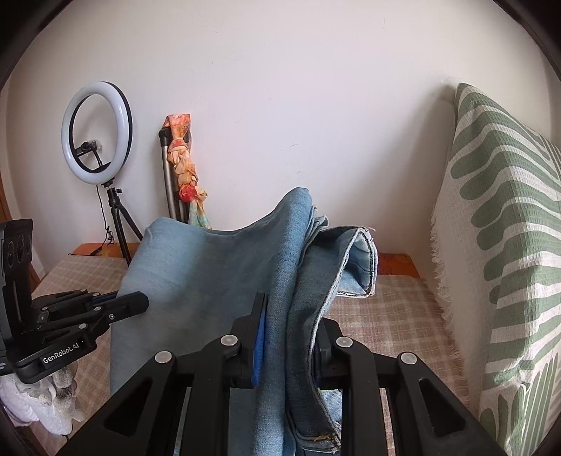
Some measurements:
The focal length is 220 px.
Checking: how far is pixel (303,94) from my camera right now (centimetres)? Roughly 32.2 cm.
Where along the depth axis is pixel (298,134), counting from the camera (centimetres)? Looks like 36.5 cm.
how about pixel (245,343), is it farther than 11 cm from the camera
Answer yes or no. No.
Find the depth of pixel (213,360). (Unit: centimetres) It's about 6.4 cm away.
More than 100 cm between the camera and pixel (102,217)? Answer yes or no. No.
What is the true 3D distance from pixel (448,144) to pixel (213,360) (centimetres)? ~51.1 cm
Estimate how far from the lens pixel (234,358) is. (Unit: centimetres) Pixel (234,358) sits about 7.0 cm away.
